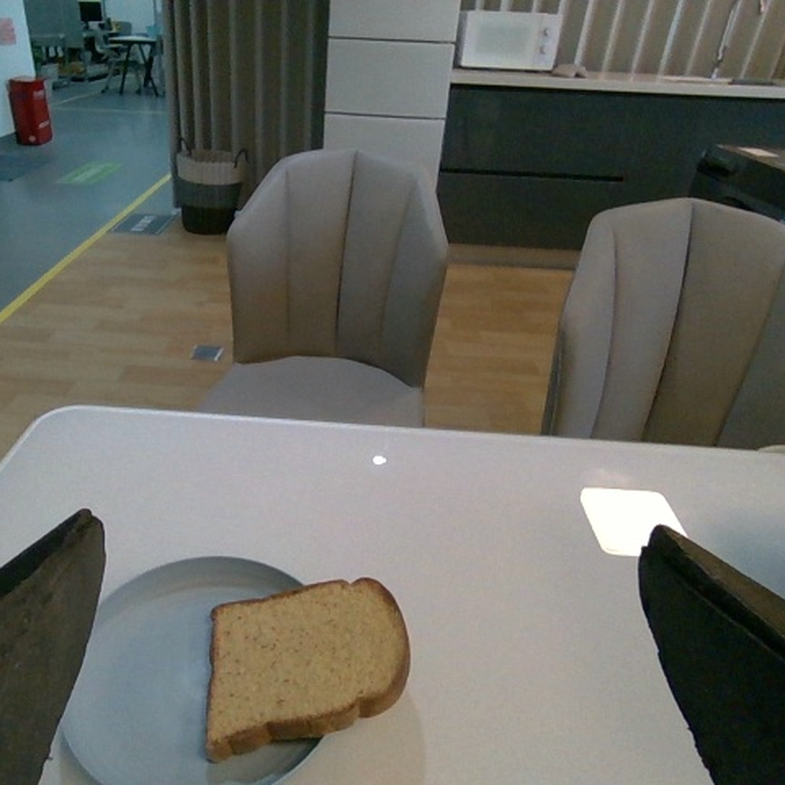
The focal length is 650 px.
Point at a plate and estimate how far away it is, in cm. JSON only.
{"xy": [134, 718], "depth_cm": 45.7}
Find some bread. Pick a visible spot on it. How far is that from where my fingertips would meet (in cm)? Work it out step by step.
Where the fingertips would meet: at (366, 538), depth ~ 10.2 cm
Bread: at (308, 661), depth ~ 45.9 cm
Ahead = object depth - fingertip depth = 45.9 - 10.2 = 35.7 cm
Right of the fingertips ~ -1.0 cm
Down from the fingertips ~ 16.3 cm
Distance = sqrt(ahead**2 + right**2 + down**2) = sqrt(35.7**2 + (-1.0)**2 + 16.3**2) = 39.3 cm
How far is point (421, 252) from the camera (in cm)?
129.9
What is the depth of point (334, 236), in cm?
135.6
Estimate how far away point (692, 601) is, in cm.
8.7
